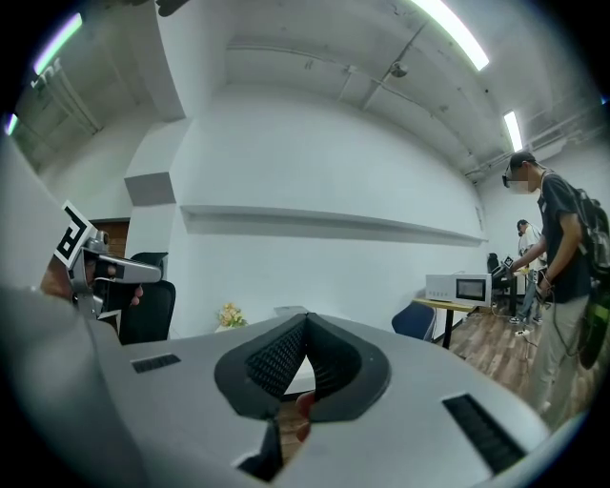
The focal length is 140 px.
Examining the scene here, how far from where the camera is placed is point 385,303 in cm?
115.0

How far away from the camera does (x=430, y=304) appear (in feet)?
3.350

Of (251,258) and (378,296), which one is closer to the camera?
(251,258)

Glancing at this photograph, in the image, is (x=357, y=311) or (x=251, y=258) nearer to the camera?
(x=251, y=258)

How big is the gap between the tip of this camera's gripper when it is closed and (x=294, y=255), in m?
0.914

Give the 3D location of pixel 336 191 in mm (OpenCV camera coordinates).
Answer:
(227, -390, 1008)

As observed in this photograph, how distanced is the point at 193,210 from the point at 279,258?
0.679 metres

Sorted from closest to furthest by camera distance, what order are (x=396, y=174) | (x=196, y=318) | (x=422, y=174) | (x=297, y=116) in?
(x=196, y=318) < (x=297, y=116) < (x=396, y=174) < (x=422, y=174)

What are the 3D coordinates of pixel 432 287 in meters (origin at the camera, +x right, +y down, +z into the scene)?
(1.177, 0.403, 1.060)

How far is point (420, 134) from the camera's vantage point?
1.600 metres

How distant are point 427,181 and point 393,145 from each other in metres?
0.631

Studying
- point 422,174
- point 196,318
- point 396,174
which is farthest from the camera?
point 422,174

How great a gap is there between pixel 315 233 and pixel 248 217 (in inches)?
20.08

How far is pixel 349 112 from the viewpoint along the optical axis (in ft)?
4.165

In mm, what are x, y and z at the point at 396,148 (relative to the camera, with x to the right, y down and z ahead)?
(1082, -1144, 1358)

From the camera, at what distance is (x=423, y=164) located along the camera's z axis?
147.4cm

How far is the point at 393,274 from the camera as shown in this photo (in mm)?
1214

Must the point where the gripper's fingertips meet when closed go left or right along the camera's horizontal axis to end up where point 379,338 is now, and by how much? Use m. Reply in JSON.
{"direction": "right", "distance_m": 0.049}

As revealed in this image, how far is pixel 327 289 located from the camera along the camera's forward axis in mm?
1039

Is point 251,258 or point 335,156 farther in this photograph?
point 335,156

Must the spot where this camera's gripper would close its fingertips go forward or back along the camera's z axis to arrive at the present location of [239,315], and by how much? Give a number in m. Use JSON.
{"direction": "forward", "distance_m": 0.646}

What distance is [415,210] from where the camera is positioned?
122.0 centimetres

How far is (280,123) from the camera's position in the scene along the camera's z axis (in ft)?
3.304

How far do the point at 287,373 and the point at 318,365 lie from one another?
0.074 feet

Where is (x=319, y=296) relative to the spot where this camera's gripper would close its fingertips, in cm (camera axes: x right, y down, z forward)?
(10.8, 33.4, 91.1)

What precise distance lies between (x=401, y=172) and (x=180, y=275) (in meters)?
2.129

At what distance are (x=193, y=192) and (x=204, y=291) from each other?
65.7 cm
